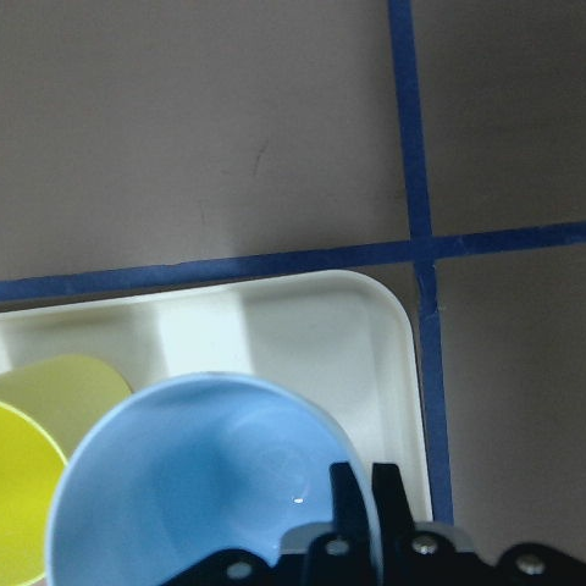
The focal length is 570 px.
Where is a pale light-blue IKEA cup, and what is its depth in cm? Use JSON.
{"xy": [210, 463], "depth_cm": 20.5}
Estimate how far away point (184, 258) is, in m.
0.269
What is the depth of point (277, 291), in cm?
26.7
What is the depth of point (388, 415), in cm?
27.5
